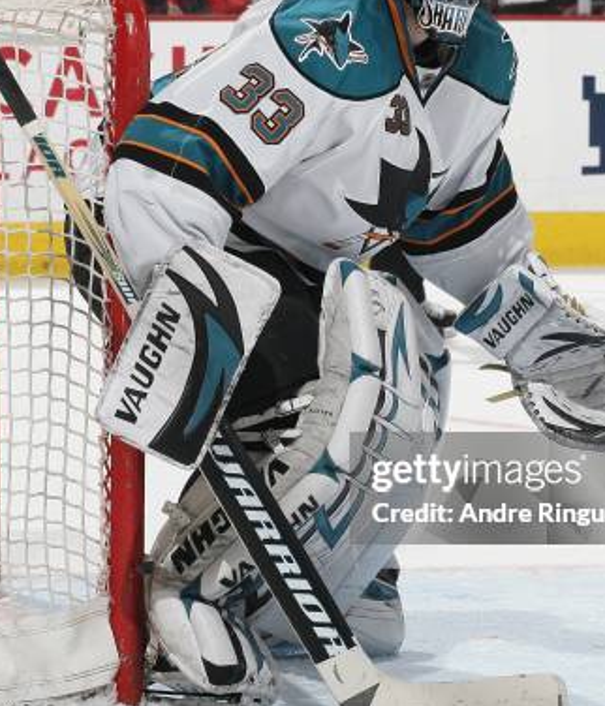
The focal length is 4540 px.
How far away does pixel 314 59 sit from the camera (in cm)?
495

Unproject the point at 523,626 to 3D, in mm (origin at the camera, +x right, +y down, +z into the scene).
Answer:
(287, 355, 5910)

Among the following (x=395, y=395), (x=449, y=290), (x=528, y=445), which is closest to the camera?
(x=395, y=395)

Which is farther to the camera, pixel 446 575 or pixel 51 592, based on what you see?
pixel 446 575

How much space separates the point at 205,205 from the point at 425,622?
1.25 meters

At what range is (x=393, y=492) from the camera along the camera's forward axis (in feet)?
16.8

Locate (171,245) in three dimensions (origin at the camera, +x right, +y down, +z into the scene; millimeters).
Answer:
(-137, -114, 4777)

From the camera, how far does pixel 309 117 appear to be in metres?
4.94

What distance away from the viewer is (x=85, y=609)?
5.19m

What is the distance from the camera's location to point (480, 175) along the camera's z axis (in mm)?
5700

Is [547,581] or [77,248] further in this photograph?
[547,581]

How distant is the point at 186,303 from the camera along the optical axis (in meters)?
4.66

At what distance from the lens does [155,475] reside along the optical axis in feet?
25.2

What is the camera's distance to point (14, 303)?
648 cm

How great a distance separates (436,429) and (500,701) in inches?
21.0

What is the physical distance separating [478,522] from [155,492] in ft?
2.25

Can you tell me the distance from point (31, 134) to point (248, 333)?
40cm

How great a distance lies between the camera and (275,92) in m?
4.92

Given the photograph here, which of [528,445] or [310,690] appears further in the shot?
[528,445]

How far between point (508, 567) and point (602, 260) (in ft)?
25.4

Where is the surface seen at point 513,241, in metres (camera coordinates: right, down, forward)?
(0.27, -0.14, 5.84)

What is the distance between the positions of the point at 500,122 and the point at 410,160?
0.42 meters

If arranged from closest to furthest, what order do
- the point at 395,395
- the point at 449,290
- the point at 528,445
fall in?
the point at 395,395 < the point at 449,290 < the point at 528,445
